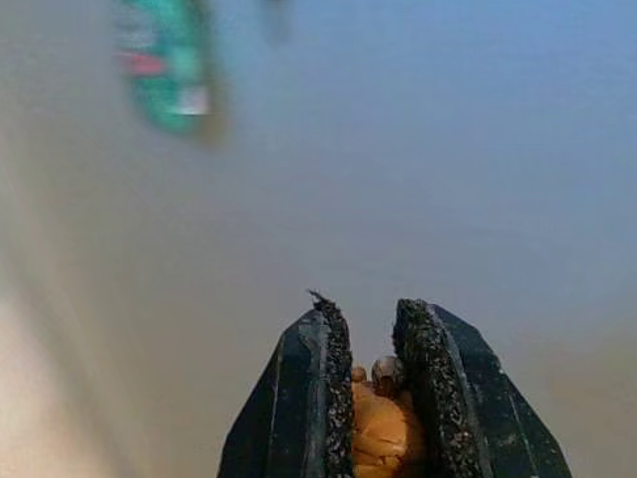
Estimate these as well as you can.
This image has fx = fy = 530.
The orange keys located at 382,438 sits 0.08 metres from the camera.
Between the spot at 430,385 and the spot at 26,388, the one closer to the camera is the spot at 430,385.
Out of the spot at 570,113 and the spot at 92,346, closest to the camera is the spot at 570,113.
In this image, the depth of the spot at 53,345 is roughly 0.91 metres.
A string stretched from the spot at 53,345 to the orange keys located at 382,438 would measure 0.97 metres.
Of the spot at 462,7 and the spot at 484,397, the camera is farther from the spot at 462,7.
